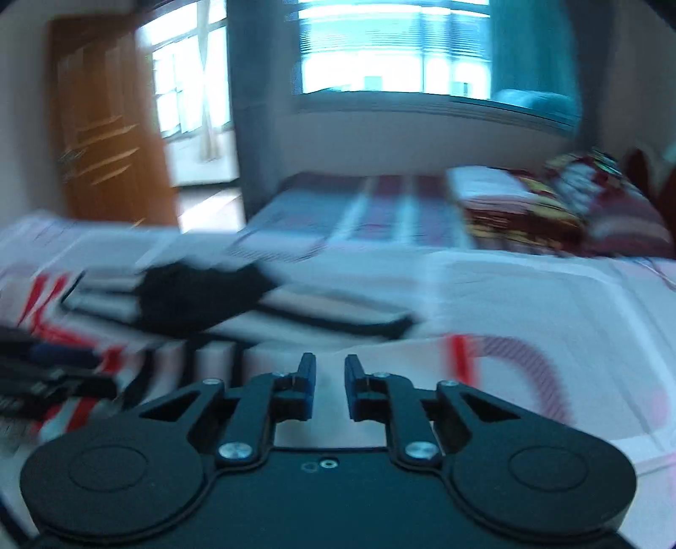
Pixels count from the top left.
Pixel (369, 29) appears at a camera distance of 135.1 cm.
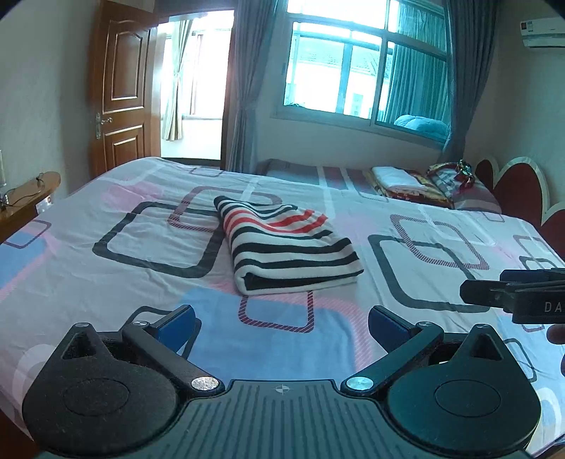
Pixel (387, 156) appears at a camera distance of 215.8 cm.
